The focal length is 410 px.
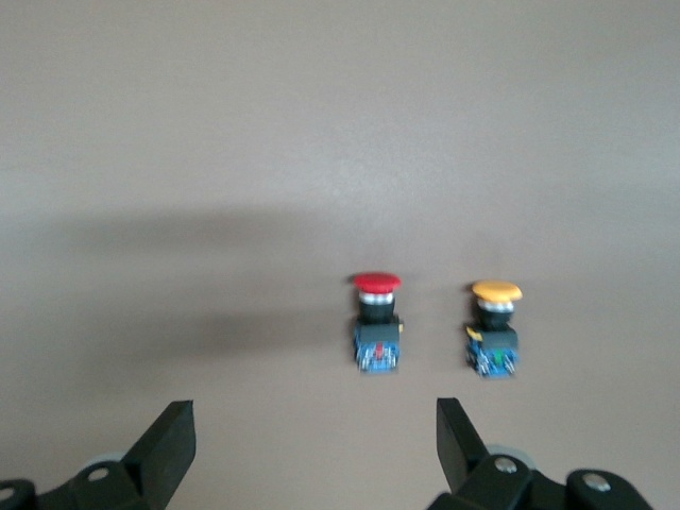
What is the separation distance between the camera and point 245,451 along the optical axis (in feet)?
1.160

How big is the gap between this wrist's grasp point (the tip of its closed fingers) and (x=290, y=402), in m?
0.203

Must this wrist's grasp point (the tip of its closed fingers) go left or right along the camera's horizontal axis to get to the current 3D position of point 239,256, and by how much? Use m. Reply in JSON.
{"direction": "left", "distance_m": 0.072}

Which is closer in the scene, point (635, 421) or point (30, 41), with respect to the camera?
point (30, 41)

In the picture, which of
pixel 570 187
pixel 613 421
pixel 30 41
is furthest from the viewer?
pixel 613 421

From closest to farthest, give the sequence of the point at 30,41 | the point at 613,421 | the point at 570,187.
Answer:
the point at 30,41
the point at 570,187
the point at 613,421

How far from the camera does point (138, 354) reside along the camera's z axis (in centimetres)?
33.1

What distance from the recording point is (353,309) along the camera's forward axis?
0.349 meters

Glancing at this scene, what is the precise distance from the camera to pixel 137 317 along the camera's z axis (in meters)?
0.327

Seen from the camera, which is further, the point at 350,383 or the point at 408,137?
the point at 350,383

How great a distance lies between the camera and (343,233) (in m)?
0.339

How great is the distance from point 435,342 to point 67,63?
36.1cm

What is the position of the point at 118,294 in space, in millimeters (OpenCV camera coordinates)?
(-177, 30, 323)

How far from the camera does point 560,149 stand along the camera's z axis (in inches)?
13.84

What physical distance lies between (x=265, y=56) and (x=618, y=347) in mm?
407

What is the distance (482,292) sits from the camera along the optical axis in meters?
0.339

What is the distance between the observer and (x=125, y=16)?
296 millimetres

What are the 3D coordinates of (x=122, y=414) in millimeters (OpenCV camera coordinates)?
(-181, 131, 336)

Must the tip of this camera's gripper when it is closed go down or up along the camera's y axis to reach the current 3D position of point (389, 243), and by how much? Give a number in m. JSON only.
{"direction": "up", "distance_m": 0.071}

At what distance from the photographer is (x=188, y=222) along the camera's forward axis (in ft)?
1.057

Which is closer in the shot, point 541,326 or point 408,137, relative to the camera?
point 408,137

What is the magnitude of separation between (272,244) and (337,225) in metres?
0.055

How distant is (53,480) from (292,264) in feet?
0.874

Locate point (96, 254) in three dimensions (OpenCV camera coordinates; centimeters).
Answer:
(-19.1, -0.2, 31.7)

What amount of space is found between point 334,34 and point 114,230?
0.227 metres

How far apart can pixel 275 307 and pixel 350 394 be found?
0.102 meters

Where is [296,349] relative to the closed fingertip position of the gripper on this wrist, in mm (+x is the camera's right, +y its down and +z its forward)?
(-28, 18, 184)
